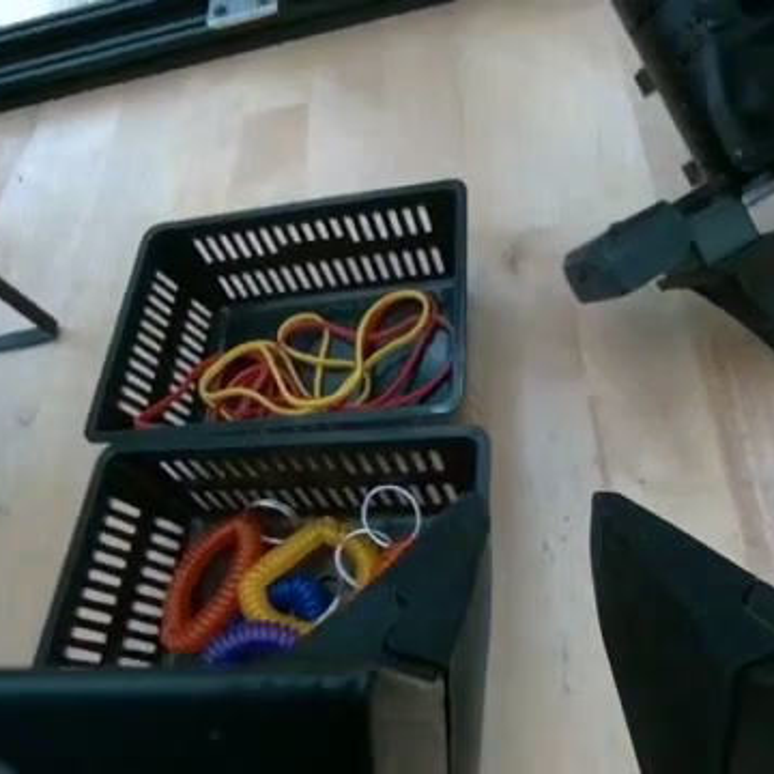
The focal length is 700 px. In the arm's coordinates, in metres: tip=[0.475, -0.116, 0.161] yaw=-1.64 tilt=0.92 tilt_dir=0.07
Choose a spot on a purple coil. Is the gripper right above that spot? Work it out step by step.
Purple coil: pixel (254, 641)
Where the gripper would land: (587, 686)
Offset right in the picture ≈ -0.114 m
Offset up in the picture ≈ 0.014 m
Picture right, in the arm's axes = (cos(yaw), sin(yaw)) = (cos(-1.64), sin(-1.64)) = (-0.069, -0.998)
Picture up, in the arm's axes = (-sin(yaw), cos(yaw)) = (0.998, -0.069)
Move = offset right × picture right + offset up × picture up = -0.114 × (-0.069, -0.998) + 0.014 × (0.998, -0.069) = (0.022, 0.113) m
New position = tip + move = (0.475, -0.116) + (0.022, 0.113) = (0.497, -0.003) m
Length of the move = √(0.022² + 0.113²) = 0.115 m
Lined up (within 0.02 m)? 0.115 ≥ 0.02, so no
